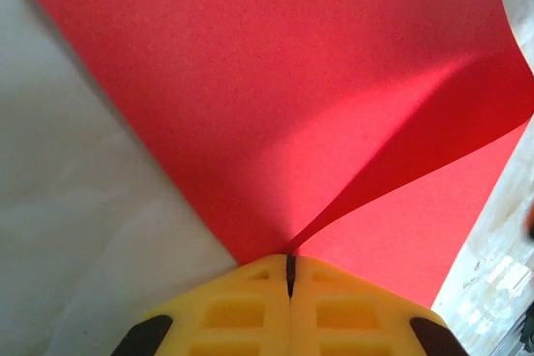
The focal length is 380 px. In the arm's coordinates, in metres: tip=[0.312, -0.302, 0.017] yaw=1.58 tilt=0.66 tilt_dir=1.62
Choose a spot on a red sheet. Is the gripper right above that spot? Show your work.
Red sheet: pixel (306, 55)
Going straight down, the gripper lands at: (285, 270)
Offset right in the image ≈ 0.003 m
Offset up in the image ≈ 0.054 m
Image right, in the arm's axes = (cos(yaw), sin(yaw)) = (cos(1.58), sin(1.58)) = (-0.009, 1.000)
Image up, in the arm's axes = (-sin(yaw), cos(yaw)) = (-1.000, -0.009)
Move = offset right × image right + offset up × image up = 0.003 × (-0.009, 1.000) + 0.054 × (-1.000, -0.009) = (-0.054, 0.003) m
Goal = tip + move = (0.312, -0.302) + (-0.054, 0.003) = (0.258, -0.299) m
Distance to move = √((-0.054)² + 0.003²) = 0.054 m
Lined up (within 0.02 m)? 0.054 ≥ 0.02, so no
